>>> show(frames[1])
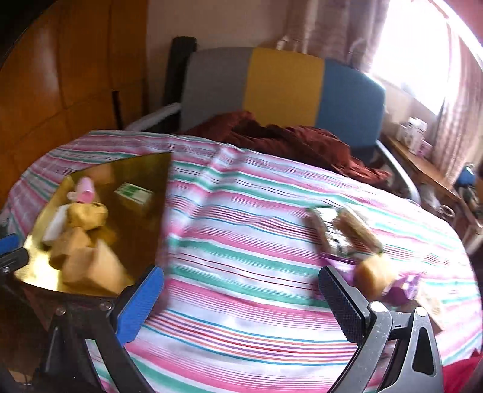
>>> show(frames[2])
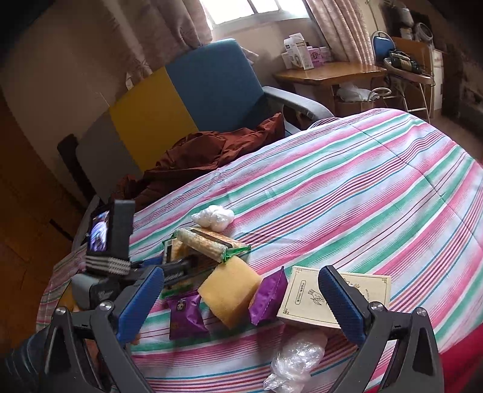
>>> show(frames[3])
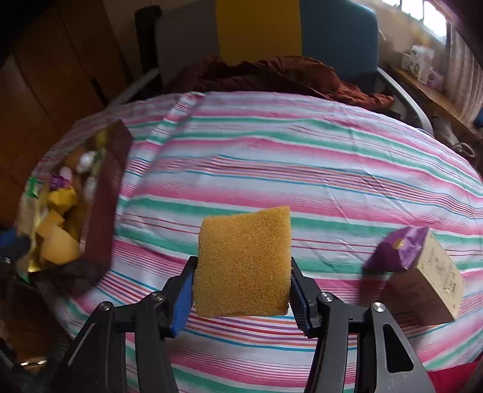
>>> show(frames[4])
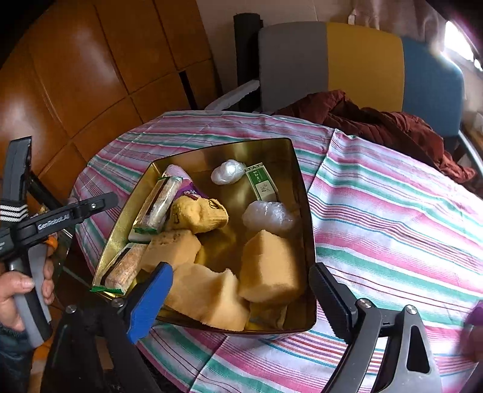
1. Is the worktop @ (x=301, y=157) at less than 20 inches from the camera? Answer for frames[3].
yes
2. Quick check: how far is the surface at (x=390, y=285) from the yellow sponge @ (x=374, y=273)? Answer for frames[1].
about 1.6 inches
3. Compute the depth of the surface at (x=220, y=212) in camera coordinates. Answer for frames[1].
about 11.5 inches
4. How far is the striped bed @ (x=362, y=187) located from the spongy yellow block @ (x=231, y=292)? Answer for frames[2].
about 9.4 inches
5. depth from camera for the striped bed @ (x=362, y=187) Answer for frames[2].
about 9.4 inches
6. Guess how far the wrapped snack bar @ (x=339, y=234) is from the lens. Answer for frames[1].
about 10.2 inches
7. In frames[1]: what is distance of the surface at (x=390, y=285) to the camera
about 7.2 inches
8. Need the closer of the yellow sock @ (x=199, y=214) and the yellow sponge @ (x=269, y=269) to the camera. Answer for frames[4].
the yellow sponge
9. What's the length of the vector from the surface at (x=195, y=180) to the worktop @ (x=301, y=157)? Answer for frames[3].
about 5.6 inches
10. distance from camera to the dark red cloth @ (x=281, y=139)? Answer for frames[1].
about 20.8 inches
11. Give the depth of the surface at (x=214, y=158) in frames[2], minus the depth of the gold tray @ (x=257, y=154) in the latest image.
7.7 inches
